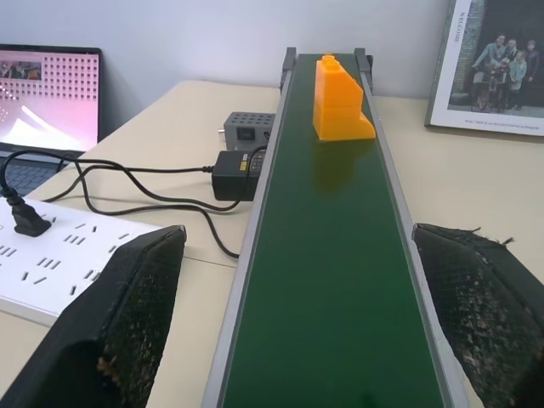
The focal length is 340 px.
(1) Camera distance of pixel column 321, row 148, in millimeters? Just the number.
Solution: 284
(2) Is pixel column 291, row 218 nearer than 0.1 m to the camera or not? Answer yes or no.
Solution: No
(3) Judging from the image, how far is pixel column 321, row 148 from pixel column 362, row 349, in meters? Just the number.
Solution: 0.180
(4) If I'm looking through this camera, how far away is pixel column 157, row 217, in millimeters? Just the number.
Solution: 334
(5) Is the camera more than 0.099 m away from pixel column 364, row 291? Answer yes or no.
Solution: Yes
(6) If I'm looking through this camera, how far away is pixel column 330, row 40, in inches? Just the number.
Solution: 21.7
